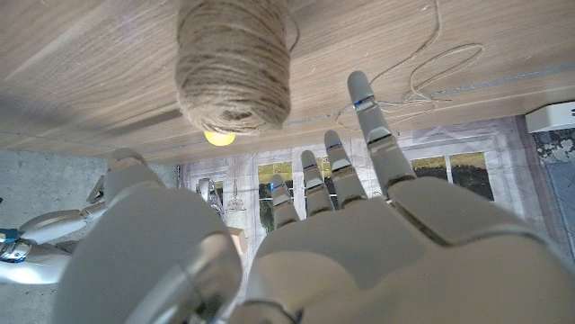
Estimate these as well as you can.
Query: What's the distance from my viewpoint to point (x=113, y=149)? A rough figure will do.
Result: Its depth is about 65 centimeters.
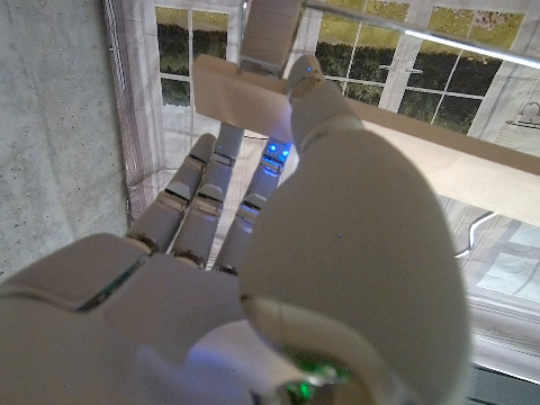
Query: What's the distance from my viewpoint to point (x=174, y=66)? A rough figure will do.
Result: Its depth is about 59 centimeters.
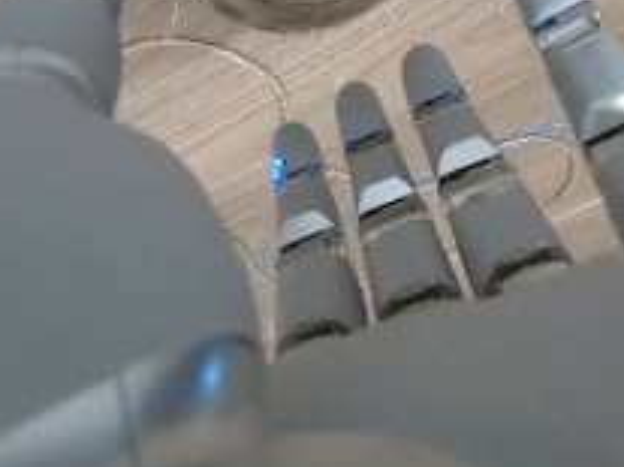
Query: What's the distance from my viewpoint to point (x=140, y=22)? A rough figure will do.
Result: Its depth is about 28 centimeters.
